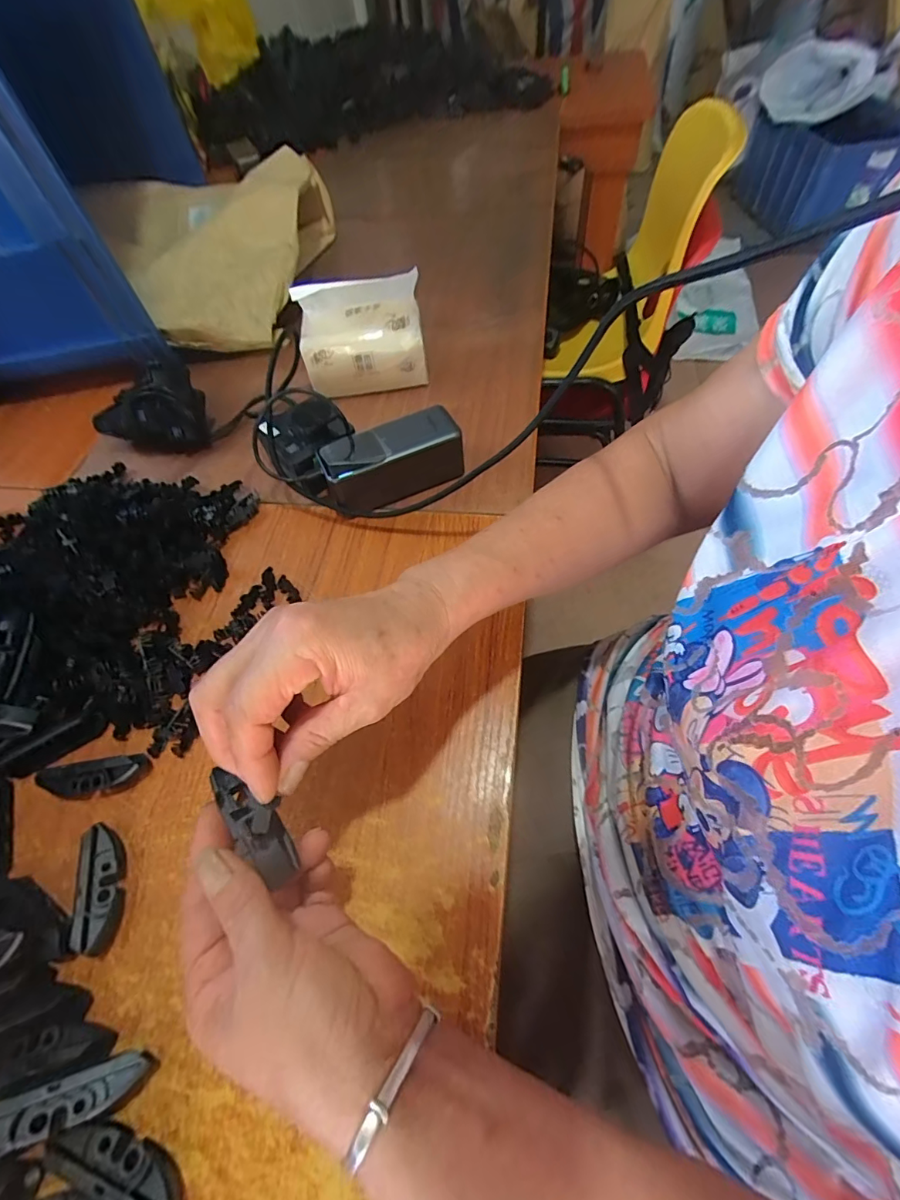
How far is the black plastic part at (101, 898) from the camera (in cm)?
29.3
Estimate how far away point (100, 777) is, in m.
0.316
